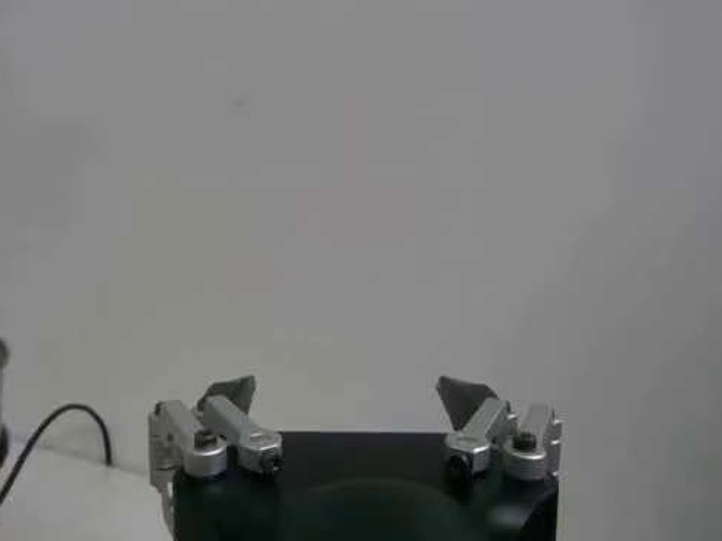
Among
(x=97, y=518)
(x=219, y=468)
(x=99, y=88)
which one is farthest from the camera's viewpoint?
(x=99, y=88)

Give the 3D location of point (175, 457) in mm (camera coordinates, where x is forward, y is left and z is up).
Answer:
(149, 59, -59)

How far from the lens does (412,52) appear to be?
19.51 inches

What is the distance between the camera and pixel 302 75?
1.679 feet

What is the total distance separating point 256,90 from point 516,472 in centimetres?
47.8

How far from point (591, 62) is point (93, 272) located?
0.596 metres

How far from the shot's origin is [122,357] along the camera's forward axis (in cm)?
58.1

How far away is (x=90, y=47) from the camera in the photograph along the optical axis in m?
0.554

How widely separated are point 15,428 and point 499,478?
72.1 centimetres

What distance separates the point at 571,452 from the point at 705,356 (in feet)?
0.524

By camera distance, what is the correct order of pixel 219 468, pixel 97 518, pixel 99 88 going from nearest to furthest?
pixel 219 468 < pixel 97 518 < pixel 99 88

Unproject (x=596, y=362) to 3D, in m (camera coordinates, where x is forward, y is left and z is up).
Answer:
(0.510, -0.238, -0.094)

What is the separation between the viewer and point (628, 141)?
0.483 metres

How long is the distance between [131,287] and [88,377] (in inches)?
5.28

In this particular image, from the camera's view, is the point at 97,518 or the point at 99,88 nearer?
the point at 97,518

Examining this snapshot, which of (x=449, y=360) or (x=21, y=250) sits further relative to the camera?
(x=21, y=250)

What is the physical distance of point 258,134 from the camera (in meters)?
0.525

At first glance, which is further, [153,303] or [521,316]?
[153,303]

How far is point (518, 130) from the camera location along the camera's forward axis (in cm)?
49.2

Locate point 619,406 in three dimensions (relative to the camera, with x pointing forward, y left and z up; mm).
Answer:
(513, -263, -139)

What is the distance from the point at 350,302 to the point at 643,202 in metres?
0.302

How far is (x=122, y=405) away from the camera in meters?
0.587

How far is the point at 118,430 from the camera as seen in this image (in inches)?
23.31
